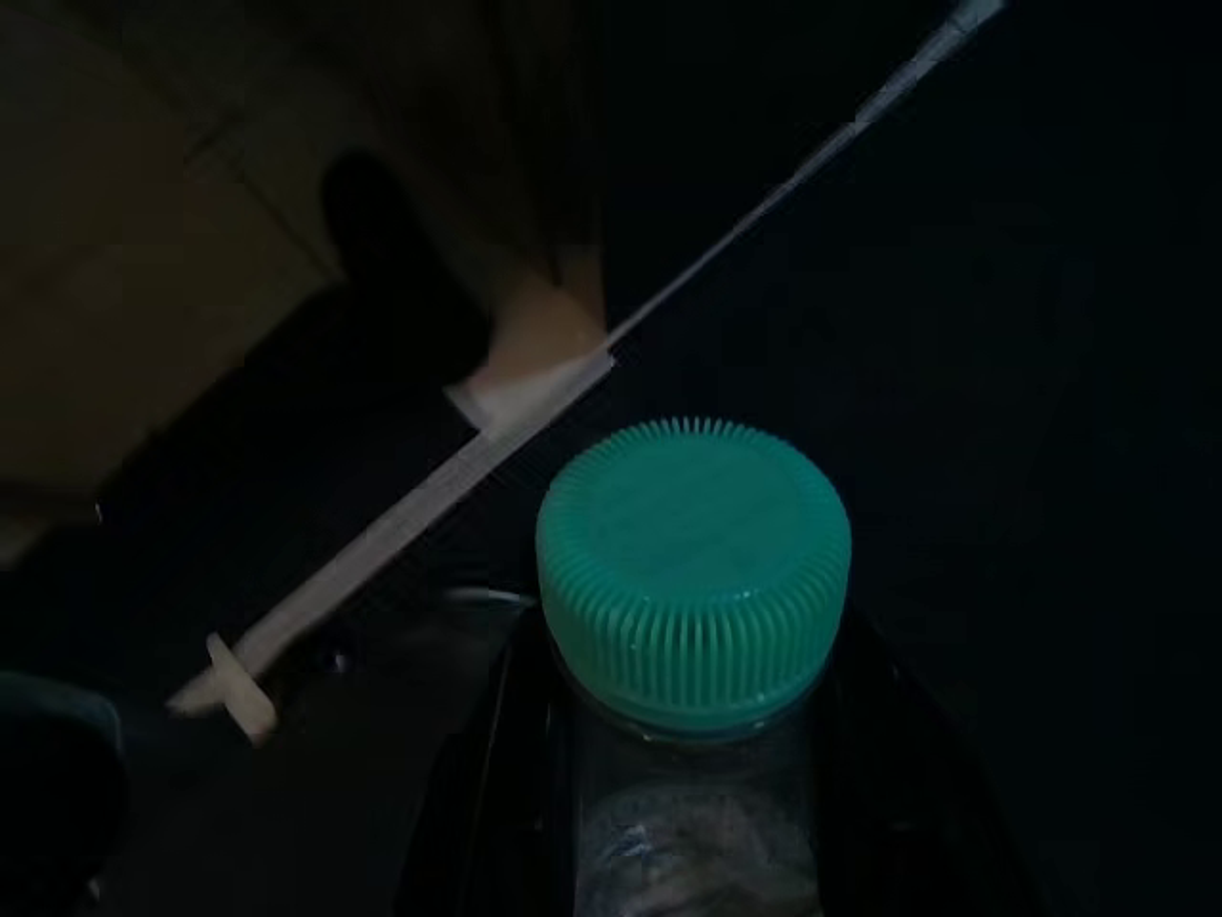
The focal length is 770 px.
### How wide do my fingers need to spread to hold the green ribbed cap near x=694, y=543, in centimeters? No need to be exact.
Approximately 3 cm.

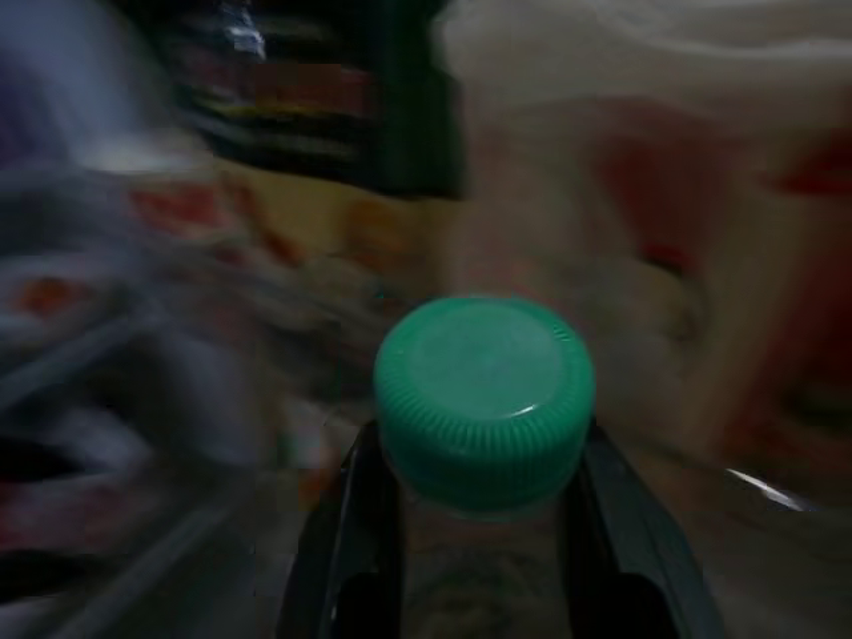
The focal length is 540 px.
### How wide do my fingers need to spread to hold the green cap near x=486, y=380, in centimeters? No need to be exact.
Approximately 3 cm.

